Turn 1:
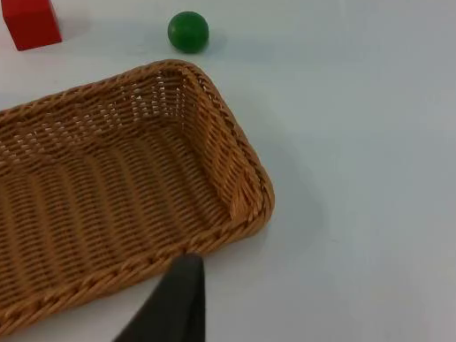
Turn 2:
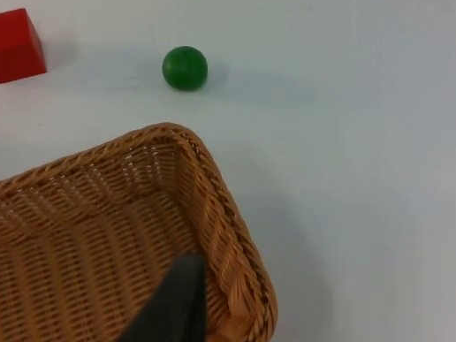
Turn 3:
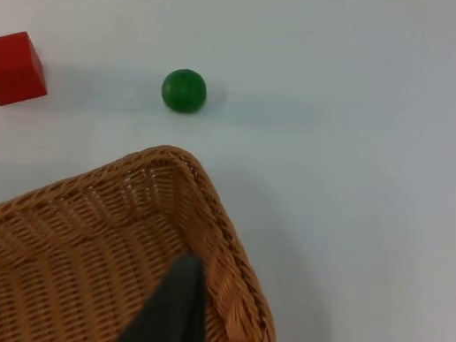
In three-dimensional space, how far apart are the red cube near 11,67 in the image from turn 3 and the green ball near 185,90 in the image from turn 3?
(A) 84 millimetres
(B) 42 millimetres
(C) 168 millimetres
(C) 168 millimetres
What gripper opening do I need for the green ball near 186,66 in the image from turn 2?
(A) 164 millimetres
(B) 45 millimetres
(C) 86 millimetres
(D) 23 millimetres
(B) 45 millimetres
